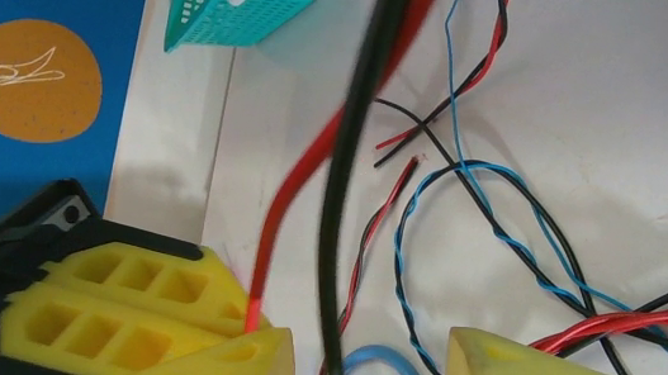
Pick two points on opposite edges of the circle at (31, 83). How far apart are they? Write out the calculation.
Physical size: about 15.9 cm
Edge pixels: (31, 19), (31, 141)
Size in pixels = 141 - 19 = 122 px
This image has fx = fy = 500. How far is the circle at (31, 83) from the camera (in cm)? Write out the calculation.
Depth = focal length * physical size / size in pixels = 500 * 15.9 / 122 = 65.2 cm
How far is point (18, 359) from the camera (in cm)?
10.5
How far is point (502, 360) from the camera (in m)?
0.077
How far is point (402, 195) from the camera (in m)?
0.341
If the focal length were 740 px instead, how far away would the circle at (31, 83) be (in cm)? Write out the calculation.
Depth = focal length * physical size / size in pixels = 740 * 15.9 / 122 = 96.4 cm
